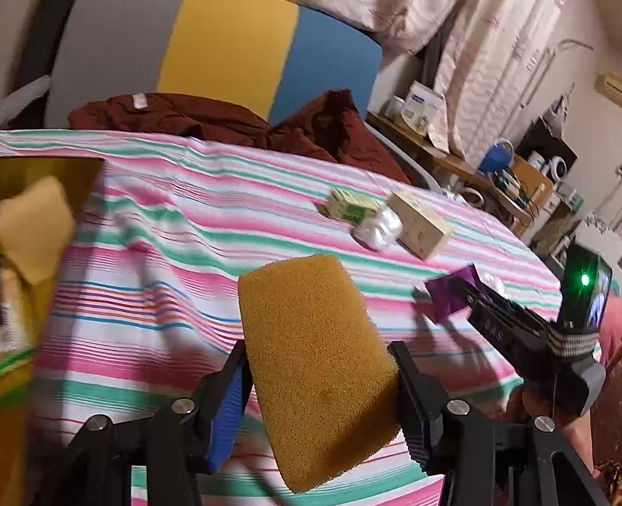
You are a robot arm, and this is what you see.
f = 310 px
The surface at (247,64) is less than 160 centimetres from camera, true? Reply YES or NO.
YES
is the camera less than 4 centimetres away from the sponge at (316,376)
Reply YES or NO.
NO
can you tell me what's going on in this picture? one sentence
a black gripper holds a brownish-yellow sponge over a bed or table with a striped cover, with a few small items lying farther back and another gripper device off to the right.
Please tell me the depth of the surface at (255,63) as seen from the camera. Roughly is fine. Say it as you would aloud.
eighty-one centimetres
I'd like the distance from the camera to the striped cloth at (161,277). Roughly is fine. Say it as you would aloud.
nineteen centimetres
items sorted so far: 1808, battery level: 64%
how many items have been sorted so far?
1808 items have been sorted so far.
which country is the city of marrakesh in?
marrakesh is in morocco.
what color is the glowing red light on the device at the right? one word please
green
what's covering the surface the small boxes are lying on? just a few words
a striped cloth
